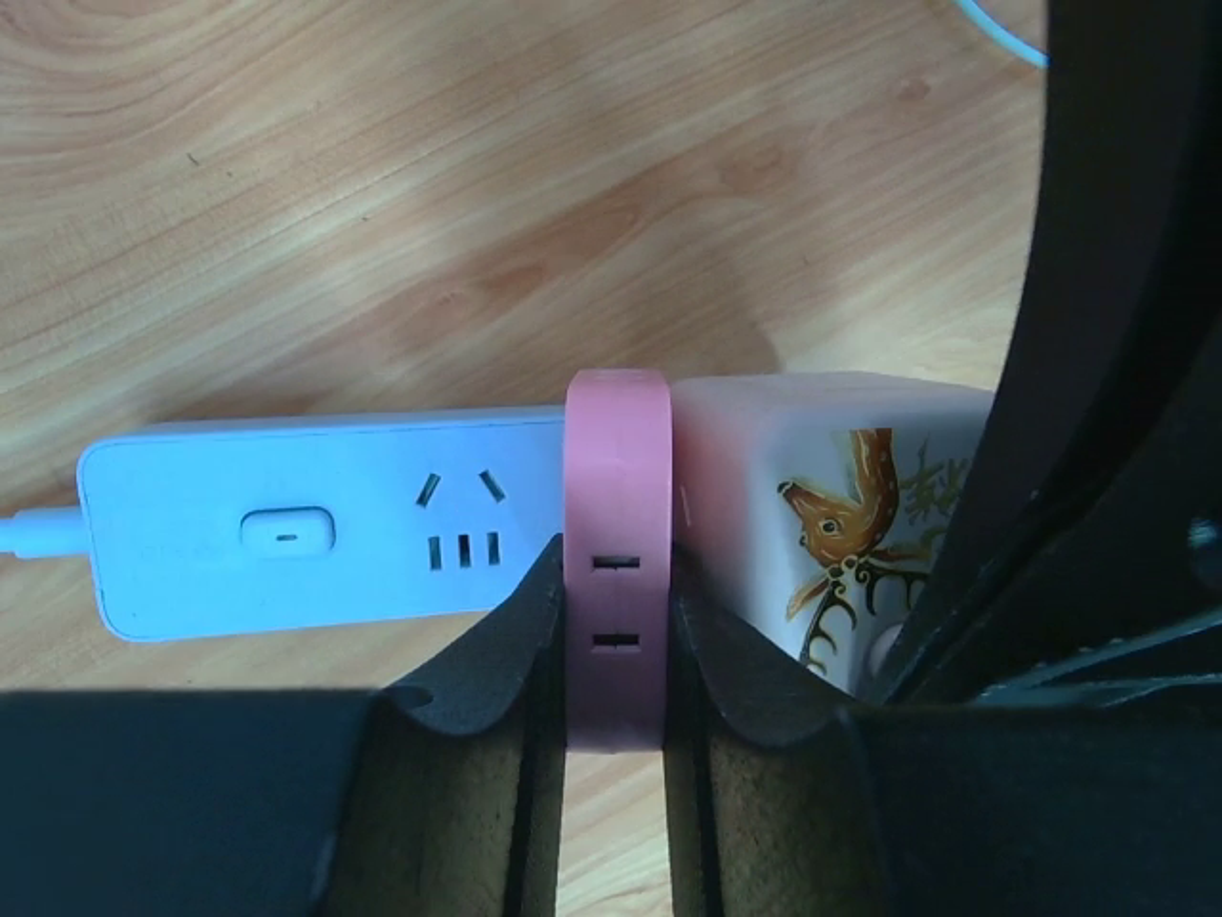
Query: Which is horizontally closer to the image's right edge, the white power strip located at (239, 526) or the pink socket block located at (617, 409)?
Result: the pink socket block
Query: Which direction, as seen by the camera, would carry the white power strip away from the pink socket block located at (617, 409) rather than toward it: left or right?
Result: left
